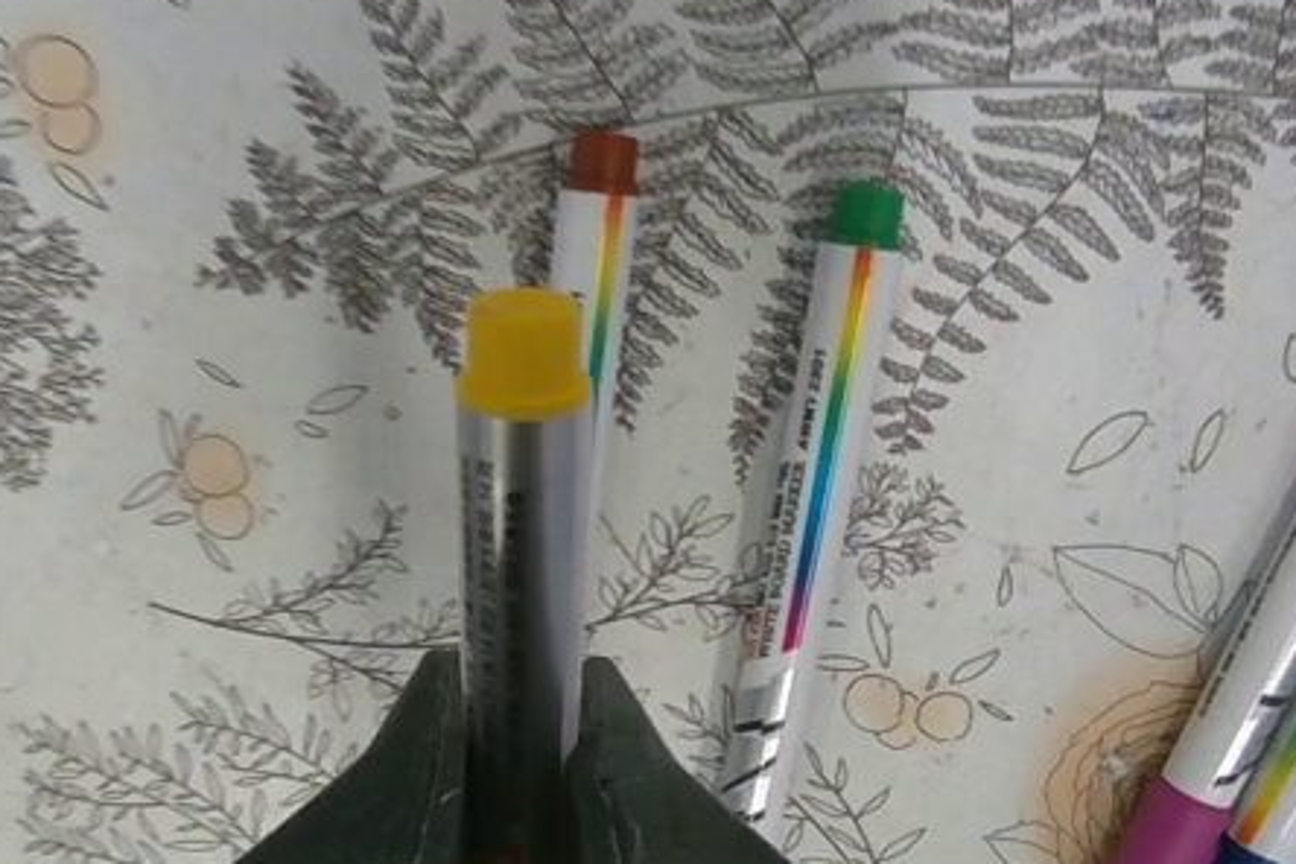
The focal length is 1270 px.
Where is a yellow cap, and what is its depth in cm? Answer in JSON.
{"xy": [523, 383], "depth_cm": 10.1}
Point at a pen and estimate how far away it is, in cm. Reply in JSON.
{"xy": [850, 313], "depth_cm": 16.4}
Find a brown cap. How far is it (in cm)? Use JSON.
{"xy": [599, 150], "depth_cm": 16.7}
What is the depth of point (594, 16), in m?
0.168
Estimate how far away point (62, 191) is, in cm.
18.2
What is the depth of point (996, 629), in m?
0.183
